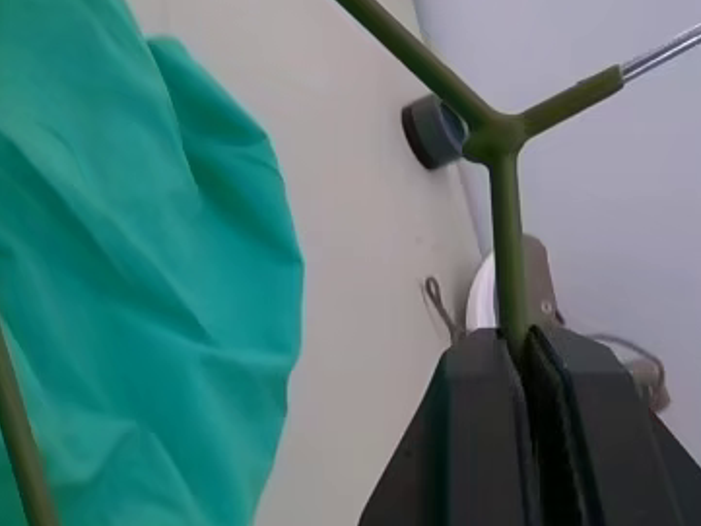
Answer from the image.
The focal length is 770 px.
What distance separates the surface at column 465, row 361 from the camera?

3.3 inches from the camera.

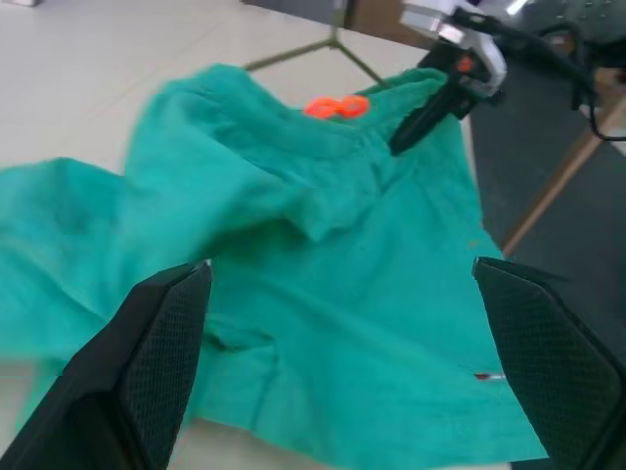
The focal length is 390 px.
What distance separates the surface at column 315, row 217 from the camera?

9.6 inches from the camera.

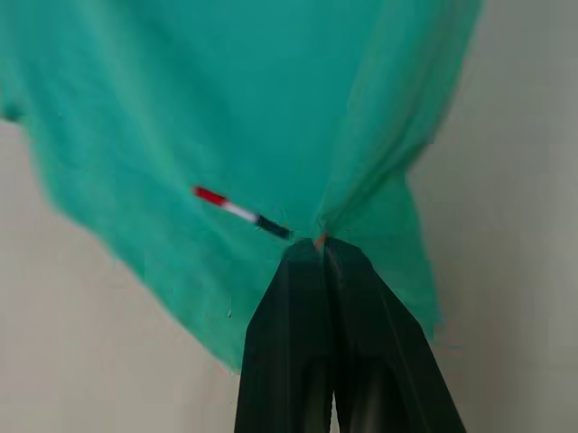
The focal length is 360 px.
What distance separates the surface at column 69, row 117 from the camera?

6.8 inches from the camera.

